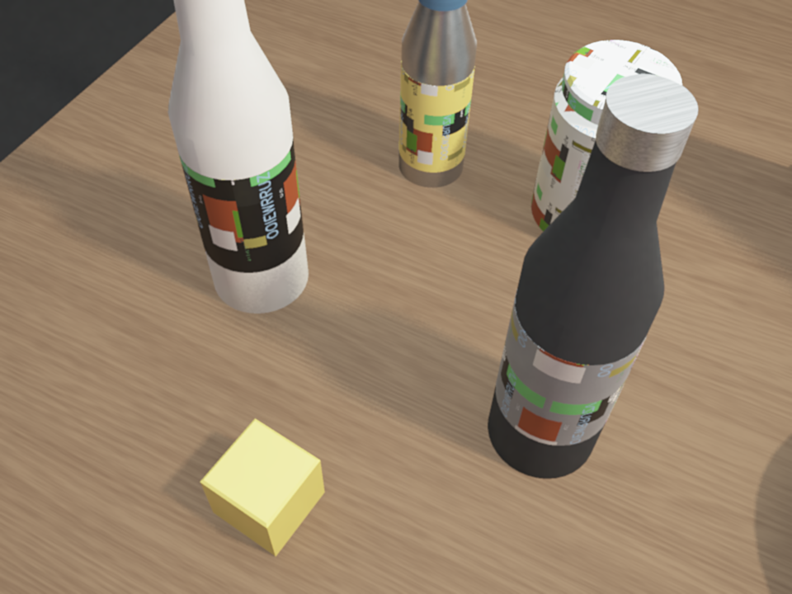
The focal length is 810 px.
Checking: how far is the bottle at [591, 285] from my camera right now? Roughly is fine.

It's roughly 0.31 m from the lens.

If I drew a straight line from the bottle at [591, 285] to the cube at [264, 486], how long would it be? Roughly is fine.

Close to 0.18 m.

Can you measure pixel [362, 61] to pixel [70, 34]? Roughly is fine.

About 1.84 m.

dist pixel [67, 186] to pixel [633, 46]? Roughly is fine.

0.38 m or so.

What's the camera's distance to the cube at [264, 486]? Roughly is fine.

Around 0.39 m.

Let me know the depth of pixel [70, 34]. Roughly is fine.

Roughly 2.19 m from the viewpoint.

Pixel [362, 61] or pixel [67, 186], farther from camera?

It's pixel [362, 61].

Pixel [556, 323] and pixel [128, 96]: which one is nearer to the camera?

Pixel [556, 323] is in front.

